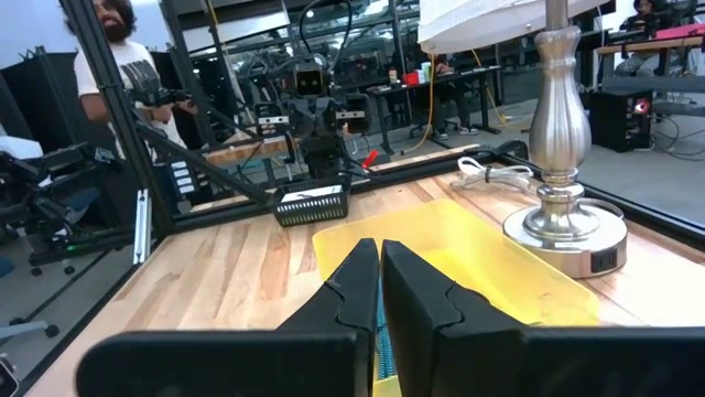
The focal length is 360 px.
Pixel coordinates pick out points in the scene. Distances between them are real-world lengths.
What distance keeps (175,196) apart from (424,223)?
23.28 inches

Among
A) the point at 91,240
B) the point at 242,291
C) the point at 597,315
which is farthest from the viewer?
the point at 91,240

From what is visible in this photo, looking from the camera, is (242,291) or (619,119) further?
(619,119)

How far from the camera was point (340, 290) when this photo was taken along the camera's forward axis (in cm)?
7.1

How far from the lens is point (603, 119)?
9.891 feet

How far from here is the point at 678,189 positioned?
2219 mm

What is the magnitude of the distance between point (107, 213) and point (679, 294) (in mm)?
3690

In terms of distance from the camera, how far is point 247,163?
169.4 centimetres

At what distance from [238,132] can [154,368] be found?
227.1 cm

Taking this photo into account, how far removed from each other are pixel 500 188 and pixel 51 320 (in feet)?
9.205

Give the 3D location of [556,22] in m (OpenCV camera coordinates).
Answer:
(0.187, -0.159, 0.321)

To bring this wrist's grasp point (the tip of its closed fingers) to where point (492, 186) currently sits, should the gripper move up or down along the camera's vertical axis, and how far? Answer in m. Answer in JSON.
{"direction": "up", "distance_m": 0.040}

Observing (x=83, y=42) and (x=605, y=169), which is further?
(x=605, y=169)

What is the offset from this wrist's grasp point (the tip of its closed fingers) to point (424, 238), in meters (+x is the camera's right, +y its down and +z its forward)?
(0.086, 0.034, 0.357)

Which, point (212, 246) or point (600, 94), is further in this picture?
point (600, 94)

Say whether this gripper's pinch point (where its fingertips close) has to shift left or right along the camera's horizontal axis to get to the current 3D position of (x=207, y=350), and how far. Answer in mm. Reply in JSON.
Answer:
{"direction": "left", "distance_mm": 24}

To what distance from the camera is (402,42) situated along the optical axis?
14.115ft

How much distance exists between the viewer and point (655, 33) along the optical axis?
8.769ft

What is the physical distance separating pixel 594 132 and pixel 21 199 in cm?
375.5

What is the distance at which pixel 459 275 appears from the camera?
41.0 centimetres

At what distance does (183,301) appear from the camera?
478 millimetres

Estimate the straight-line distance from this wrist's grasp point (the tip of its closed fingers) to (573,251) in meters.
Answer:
0.330

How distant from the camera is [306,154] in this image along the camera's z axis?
74.5 centimetres

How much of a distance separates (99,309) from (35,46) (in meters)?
4.047

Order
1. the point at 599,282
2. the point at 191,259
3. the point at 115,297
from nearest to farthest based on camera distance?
1. the point at 599,282
2. the point at 115,297
3. the point at 191,259

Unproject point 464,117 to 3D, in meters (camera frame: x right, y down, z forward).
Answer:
(1.491, -1.065, 4.689)

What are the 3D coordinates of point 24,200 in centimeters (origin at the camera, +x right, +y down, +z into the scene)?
(-63.2, 0.3, 68.7)
